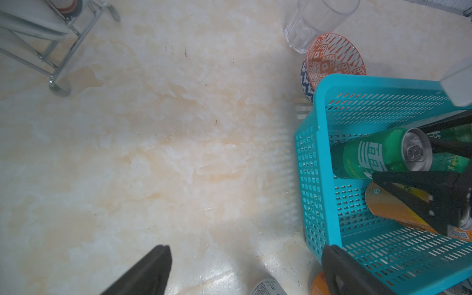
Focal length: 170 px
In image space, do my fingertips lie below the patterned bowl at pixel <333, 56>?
Yep
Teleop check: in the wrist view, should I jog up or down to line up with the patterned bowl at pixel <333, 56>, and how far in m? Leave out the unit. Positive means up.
0.100
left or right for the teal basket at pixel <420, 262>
right
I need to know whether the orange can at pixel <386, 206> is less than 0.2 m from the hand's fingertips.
Nope
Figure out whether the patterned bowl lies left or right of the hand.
right
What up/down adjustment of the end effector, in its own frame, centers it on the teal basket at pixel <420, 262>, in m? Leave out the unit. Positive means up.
-0.155
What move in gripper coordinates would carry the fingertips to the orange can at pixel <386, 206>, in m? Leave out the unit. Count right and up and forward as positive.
[0.240, -0.107, 0.146]
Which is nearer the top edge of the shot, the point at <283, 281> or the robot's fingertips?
The robot's fingertips
